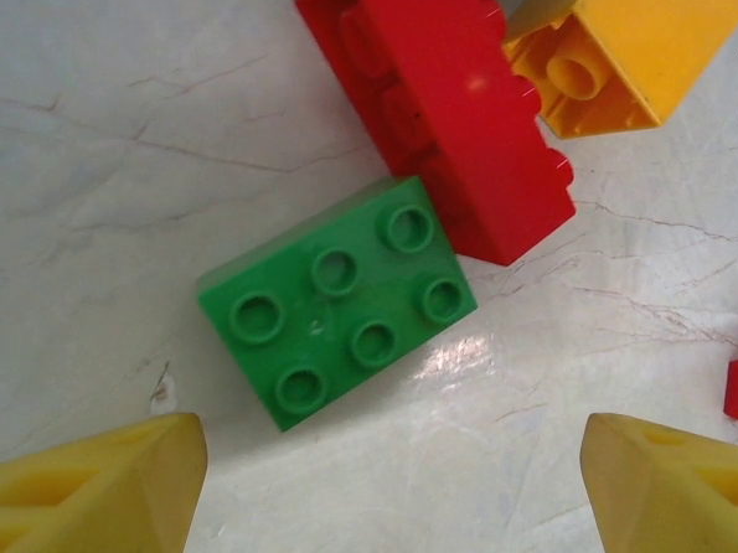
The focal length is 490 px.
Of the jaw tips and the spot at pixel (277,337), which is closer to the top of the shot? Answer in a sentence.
The spot at pixel (277,337) is nearer the top of the shot than the jaw tips.
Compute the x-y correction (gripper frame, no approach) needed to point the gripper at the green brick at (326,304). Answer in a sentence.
The in-plane displacement from the gripper axis to the green brick at (326,304) amounts to 1.3 centimetres left and 2.4 centimetres up.
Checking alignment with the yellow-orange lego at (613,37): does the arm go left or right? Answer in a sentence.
It's right for the yellow-orange lego at (613,37).
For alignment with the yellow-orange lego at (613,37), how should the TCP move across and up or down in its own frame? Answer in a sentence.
The in-plane displacement from the gripper axis to the yellow-orange lego at (613,37) amounts to 4.2 centimetres right and 7.0 centimetres up.
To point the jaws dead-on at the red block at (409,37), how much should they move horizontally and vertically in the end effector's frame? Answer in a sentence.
The move is 0.3 centimetres right and 7.0 centimetres up.
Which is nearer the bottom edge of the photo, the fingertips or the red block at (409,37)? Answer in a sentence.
The fingertips are nearer the bottom of the photo than the red block at (409,37).
